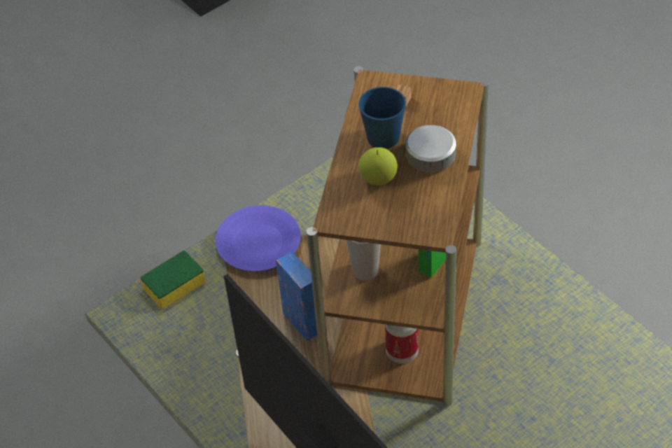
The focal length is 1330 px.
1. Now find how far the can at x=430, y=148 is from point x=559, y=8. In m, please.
2.1 metres.
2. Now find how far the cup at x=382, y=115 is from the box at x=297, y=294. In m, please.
0.4 metres.
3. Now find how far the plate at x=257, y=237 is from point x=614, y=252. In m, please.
1.2 metres.
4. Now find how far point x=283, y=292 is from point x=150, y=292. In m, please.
0.3 metres.
